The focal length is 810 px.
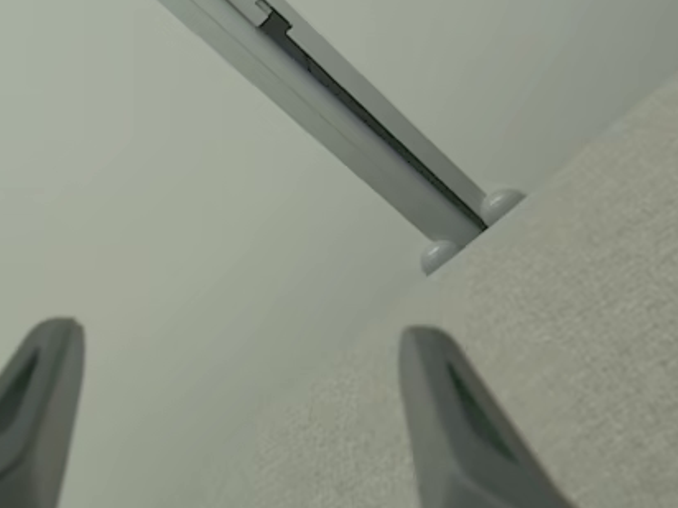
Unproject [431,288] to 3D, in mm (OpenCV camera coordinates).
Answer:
(48, 18, 434)

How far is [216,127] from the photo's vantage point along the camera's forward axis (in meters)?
0.677

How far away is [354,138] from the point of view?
0.689 metres

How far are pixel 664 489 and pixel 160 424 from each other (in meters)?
0.674

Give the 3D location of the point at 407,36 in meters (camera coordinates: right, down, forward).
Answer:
(0.051, -0.169, 0.645)

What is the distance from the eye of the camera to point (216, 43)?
646 mm

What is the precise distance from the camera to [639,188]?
34.1 cm

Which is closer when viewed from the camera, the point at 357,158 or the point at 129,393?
the point at 357,158

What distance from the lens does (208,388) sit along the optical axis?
80.9 centimetres

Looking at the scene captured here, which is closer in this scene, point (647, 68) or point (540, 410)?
point (540, 410)

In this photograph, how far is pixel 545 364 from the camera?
0.300 m

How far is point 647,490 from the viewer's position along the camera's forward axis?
231 millimetres

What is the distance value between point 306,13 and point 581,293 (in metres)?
0.395

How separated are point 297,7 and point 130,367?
38.8 cm

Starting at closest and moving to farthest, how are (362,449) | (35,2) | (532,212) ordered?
(362,449), (532,212), (35,2)

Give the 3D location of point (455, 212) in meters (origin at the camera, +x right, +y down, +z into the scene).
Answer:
(0.100, -0.036, 0.725)

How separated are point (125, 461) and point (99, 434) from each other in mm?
48

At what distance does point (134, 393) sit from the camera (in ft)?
2.662

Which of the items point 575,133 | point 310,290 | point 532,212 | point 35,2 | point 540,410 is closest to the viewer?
point 540,410

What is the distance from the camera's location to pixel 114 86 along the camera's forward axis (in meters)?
0.658

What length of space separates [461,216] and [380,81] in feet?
0.476

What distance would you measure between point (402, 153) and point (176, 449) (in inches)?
15.72

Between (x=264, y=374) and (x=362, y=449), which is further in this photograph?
(x=264, y=374)
